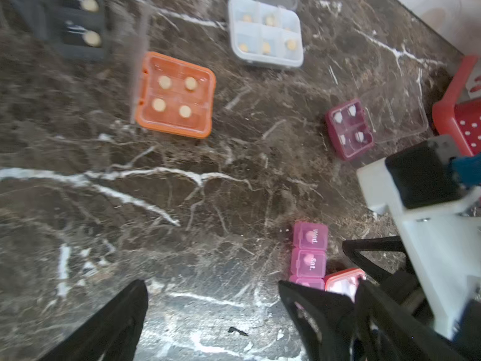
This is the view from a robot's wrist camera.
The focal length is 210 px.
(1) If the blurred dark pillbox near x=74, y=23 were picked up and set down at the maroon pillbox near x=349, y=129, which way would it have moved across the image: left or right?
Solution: Right
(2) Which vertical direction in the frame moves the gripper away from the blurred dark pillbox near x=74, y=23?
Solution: Down
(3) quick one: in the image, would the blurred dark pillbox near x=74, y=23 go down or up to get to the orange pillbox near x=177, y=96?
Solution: Down
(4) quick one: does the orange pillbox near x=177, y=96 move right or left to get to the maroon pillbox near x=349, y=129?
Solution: Right
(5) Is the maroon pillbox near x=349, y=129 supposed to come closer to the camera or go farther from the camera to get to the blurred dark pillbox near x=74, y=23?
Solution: Closer
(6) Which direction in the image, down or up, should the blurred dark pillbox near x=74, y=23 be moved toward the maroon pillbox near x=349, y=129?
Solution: Down
